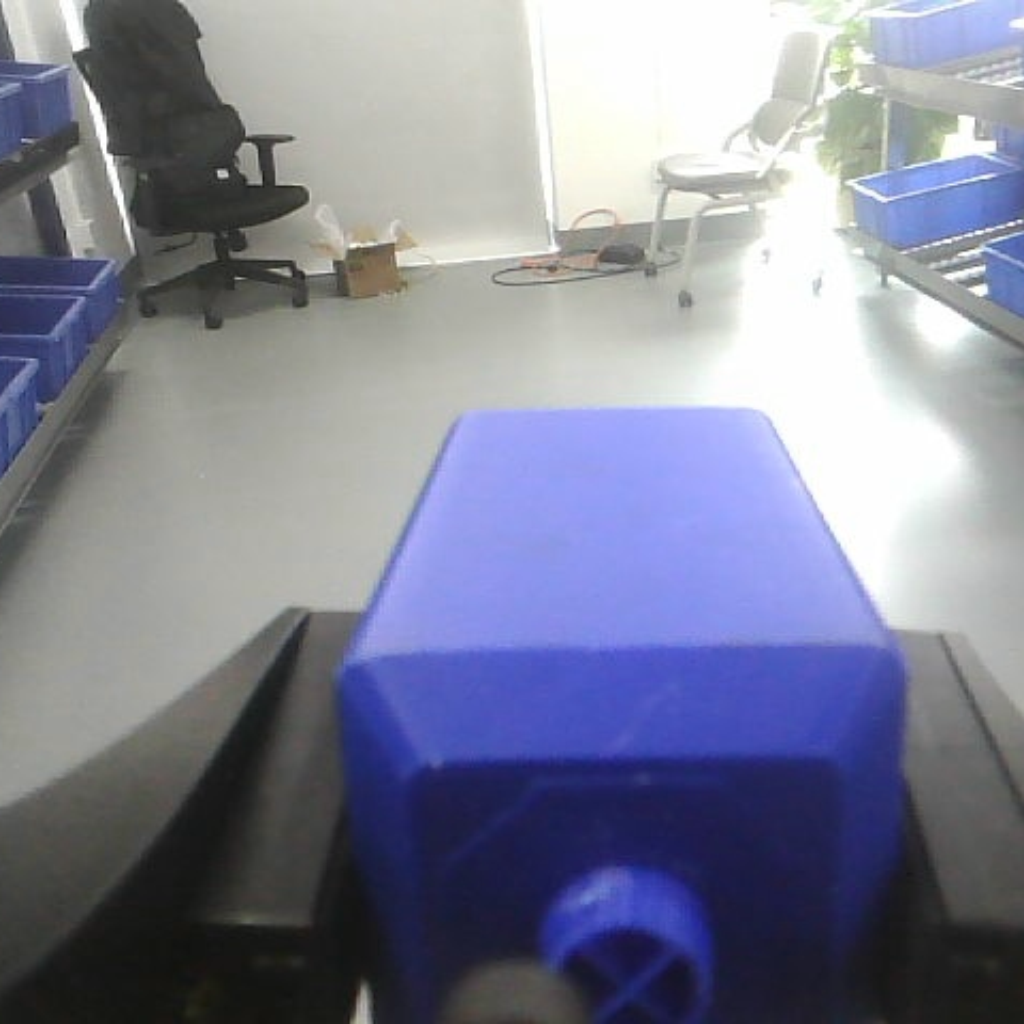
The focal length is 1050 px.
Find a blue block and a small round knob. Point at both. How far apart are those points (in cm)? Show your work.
Blue block: at (617, 621), depth ≈ 8.0 cm
Small round knob: at (630, 946), depth ≈ 7.0 cm
Gap across the image ≈ 2.0 cm
Depth gap = 8.0 - 7.0 = 1.0 cm
Distance = √(gap across the image² + depth gap²) = √(2.0² + 1.0²) = 2.2 cm
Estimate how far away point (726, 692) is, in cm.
7.4
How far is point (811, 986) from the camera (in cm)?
7.7
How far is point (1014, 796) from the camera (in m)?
0.082
